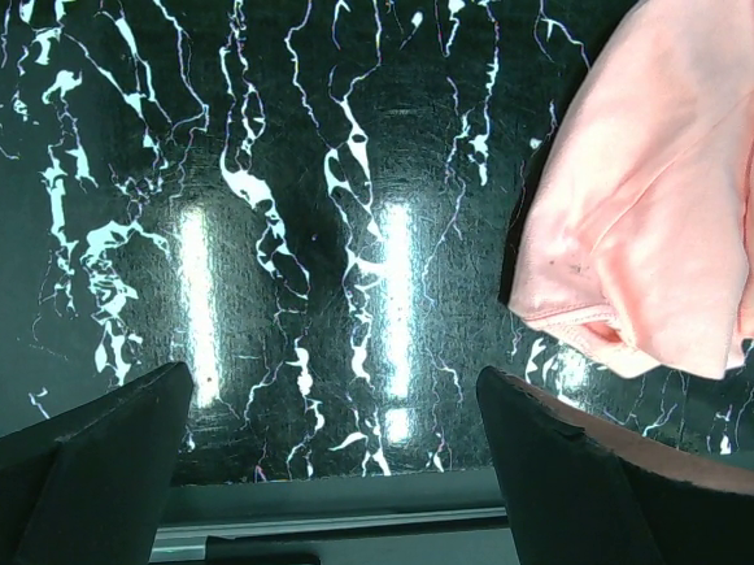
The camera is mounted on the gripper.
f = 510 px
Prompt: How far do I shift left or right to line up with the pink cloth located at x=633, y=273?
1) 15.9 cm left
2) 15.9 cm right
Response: 2) 15.9 cm right

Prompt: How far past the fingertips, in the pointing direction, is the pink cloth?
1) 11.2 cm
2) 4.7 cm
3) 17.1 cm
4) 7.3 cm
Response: 1) 11.2 cm

